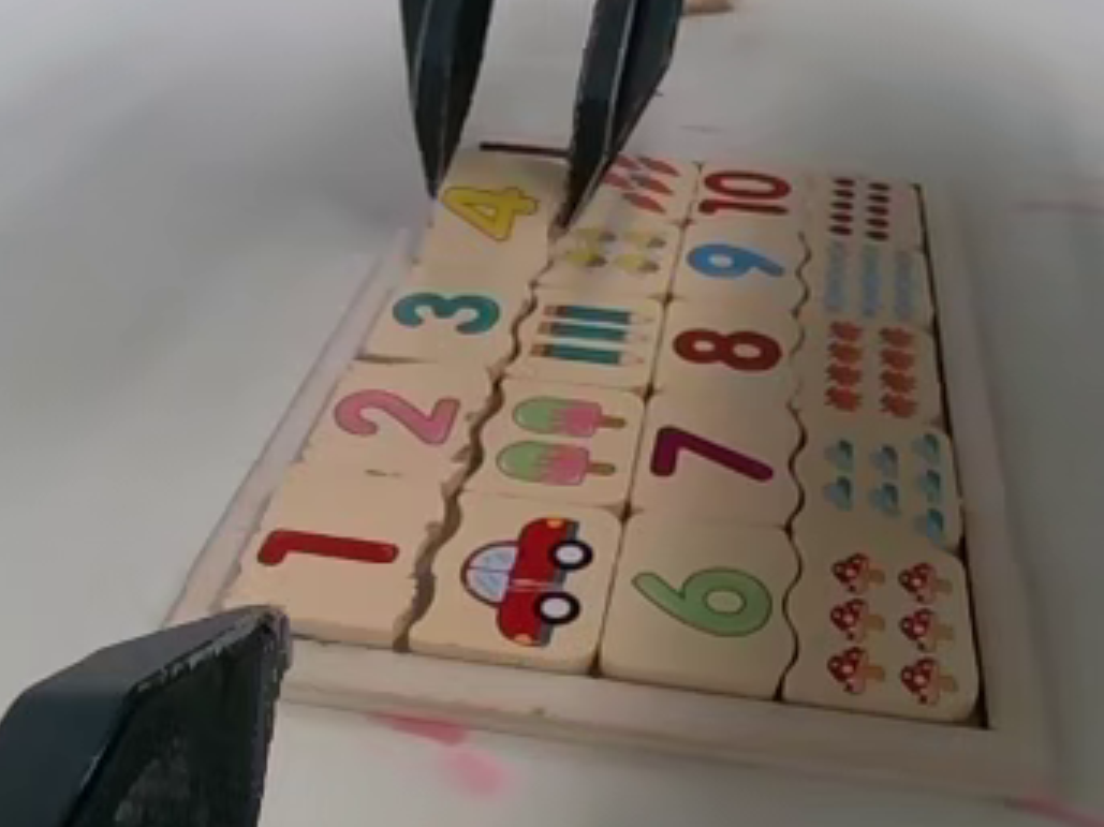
Operator: Wiping the photo from its left edge toward its right edge, which gets reached sooner, the small tile @ 696,622 or the yellow digit?
Robot: the yellow digit
Operator: If the small tile @ 696,622 and the yellow digit swapped places, would the small tile @ 696,622 end up farther left in the picture?
Robot: yes
Operator: Leaving out the nearer of the yellow digit and the small tile @ 696,622 to the camera, is the yellow digit the one left?
Robot: yes
